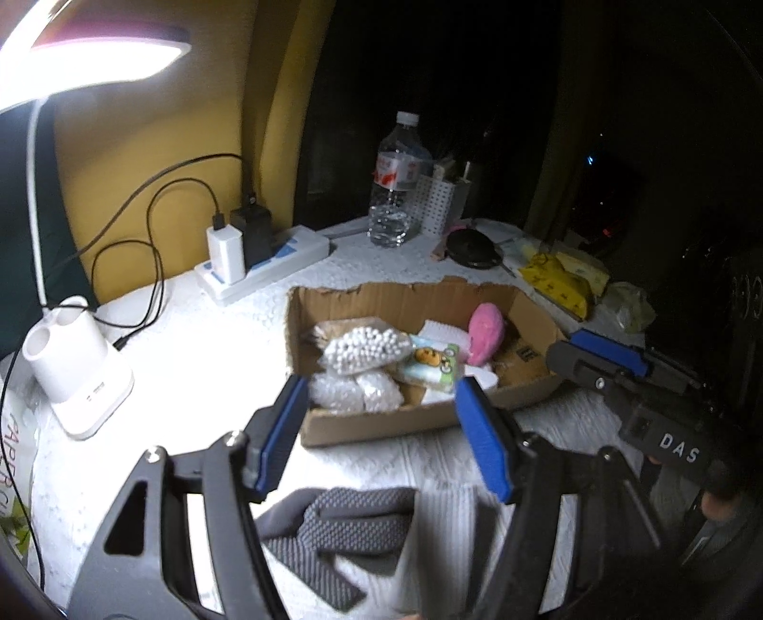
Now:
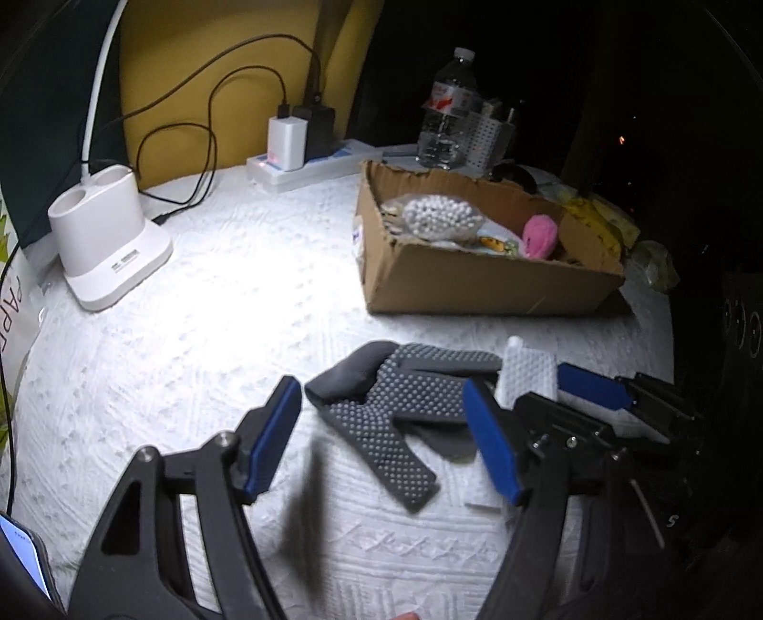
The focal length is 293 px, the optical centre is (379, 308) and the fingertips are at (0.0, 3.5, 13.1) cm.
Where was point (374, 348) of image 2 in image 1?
[298, 497]
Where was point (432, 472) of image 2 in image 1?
[355, 586]
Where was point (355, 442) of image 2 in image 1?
[289, 567]
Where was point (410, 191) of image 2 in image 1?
[342, 313]
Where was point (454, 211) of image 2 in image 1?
[378, 343]
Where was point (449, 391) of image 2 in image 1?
[363, 531]
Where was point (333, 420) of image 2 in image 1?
[271, 551]
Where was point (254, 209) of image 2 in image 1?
[204, 329]
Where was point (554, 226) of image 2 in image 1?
[500, 322]
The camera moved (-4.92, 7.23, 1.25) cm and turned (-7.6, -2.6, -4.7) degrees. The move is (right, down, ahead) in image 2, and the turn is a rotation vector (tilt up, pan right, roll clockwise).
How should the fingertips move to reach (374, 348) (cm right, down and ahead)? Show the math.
Match in image 1: (298, 497)
Lens distortion: too large to triangulate
Depth ~ 15.4 cm
Right of the camera = (x - centre x) * depth / focal length = (374 - 379) * 15.4 / 293 = -0.3 cm
Down from the camera = (y - centre y) * depth / focal length = (348 - 308) * 15.4 / 293 = 2.1 cm
Offset = (right, down, depth) - fingertips = (-0.3, 2.1, 15.4) - (0.0, 3.5, 13.1) = (-0.3, -1.4, 2.3) cm
Between the fingers? no
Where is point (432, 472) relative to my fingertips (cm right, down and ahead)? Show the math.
Match in image 1: (355, 586)
Lens distortion: too large to triangulate
Depth ~ 12.9 cm
Right of the camera ~ 2.7 cm
Down from the camera ~ 8.3 cm
Offset = (right, down, depth) - fingertips = (2.7, 8.3, 12.9) - (0.0, 3.5, 13.1) = (2.7, 4.8, -0.2) cm
Between the fingers? no
